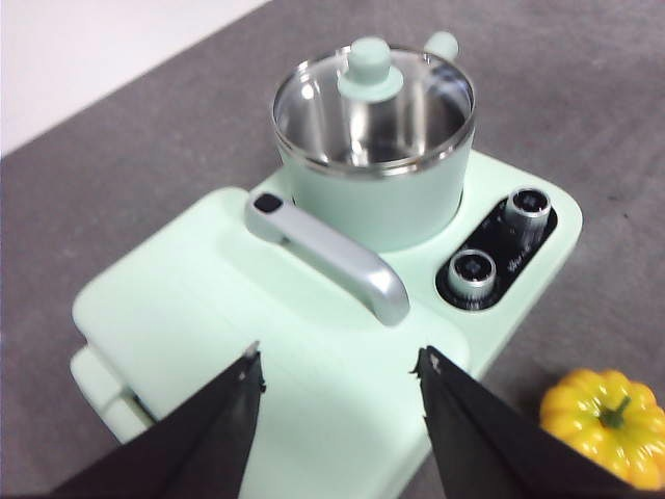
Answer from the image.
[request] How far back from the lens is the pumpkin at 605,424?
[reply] 11.6 inches
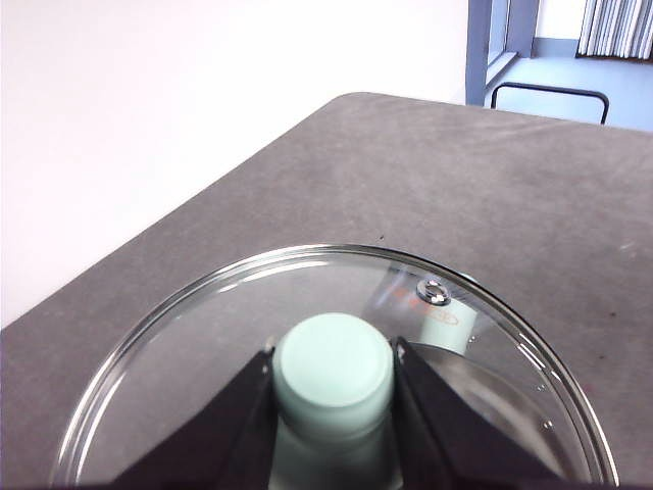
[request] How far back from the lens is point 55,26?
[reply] 18.0 inches
